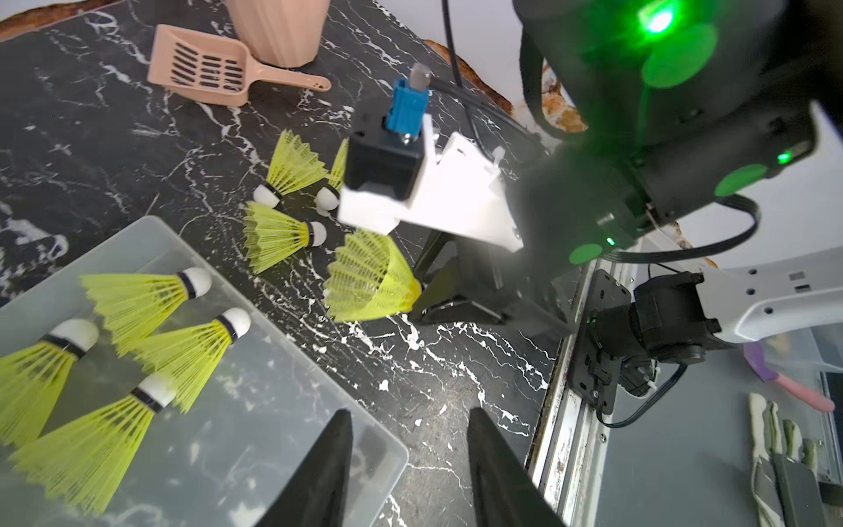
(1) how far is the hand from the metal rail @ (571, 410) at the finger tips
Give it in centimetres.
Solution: 37.2 cm
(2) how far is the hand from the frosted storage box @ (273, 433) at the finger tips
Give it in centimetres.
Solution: 23.0 cm
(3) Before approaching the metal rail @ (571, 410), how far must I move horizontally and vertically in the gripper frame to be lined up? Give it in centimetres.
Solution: right: 20.4 cm, down: 24.6 cm
